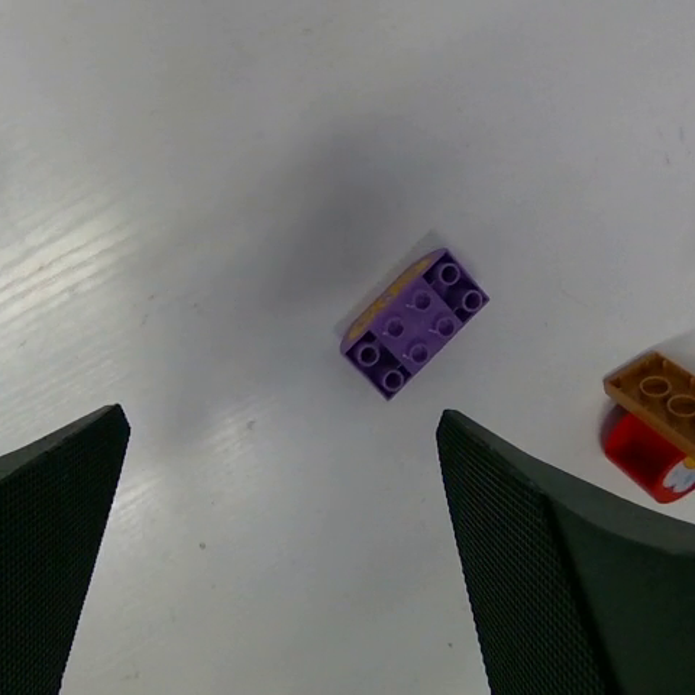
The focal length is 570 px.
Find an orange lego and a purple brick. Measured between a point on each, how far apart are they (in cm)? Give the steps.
Orange lego: pixel (691, 413), depth ~ 25.2 cm
Purple brick: pixel (427, 304), depth ~ 23.5 cm
Gap in the image plane ~ 13.1 cm
Depth gap = 25.2 - 23.5 = 1.7 cm
Total distance = sqrt(gap in the image plane**2 + depth gap**2) = sqrt(13.1**2 + 1.7**2) = 13.2 cm
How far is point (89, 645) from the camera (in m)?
0.264
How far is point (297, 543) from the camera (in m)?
0.270
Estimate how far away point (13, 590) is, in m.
0.094
